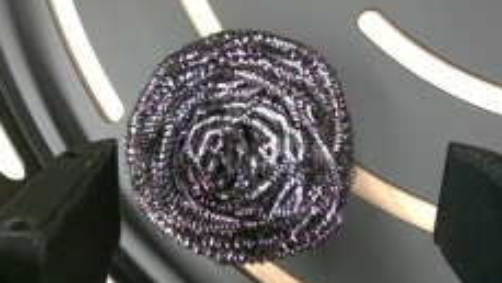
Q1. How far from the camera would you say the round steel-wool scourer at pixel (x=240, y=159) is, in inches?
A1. 4.4 inches

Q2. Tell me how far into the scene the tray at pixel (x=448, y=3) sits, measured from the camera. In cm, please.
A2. 14.3 centimetres

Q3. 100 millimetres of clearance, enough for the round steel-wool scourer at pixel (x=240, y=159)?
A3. Yes

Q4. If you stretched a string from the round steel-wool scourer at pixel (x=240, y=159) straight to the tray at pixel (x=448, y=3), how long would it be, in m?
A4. 0.084 metres

